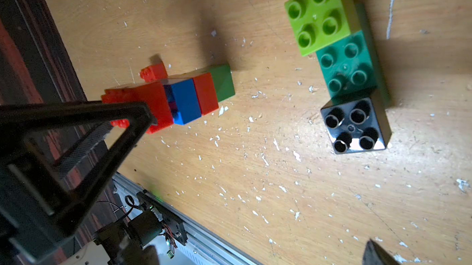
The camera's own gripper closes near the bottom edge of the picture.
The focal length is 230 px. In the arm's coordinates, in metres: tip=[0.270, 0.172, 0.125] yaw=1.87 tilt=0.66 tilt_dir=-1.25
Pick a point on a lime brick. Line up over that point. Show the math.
Lime brick: at (322, 15)
Spot straight below the gripper: (349, 138)
Error right in the image ≈ -0.018 m
Error up in the image ≈ 0.083 m
Image right, in the arm's axes = (cos(yaw), sin(yaw)) = (cos(1.87), sin(1.87)) = (-0.295, 0.956)
Image up, in the arm's axes = (-sin(yaw), cos(yaw)) = (-0.956, -0.295)
Move = error right × image right + error up × image up = -0.018 × (-0.295, 0.956) + 0.083 × (-0.956, -0.295) = (-0.074, -0.042) m
New position = tip + move = (0.270, 0.172) + (-0.074, -0.042) = (0.196, 0.130) m
Distance to move = √((-0.074)² + (-0.042)²) = 0.085 m
Lined up already (within 0.02 m)? 0.085 ≥ 0.02, so no
